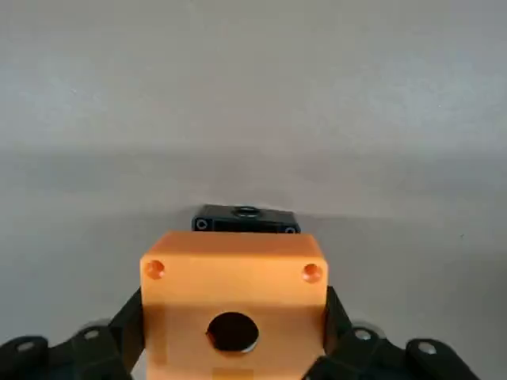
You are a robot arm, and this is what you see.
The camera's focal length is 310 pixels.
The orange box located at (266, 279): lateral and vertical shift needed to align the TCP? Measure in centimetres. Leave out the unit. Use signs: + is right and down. (1.3, -2.0)
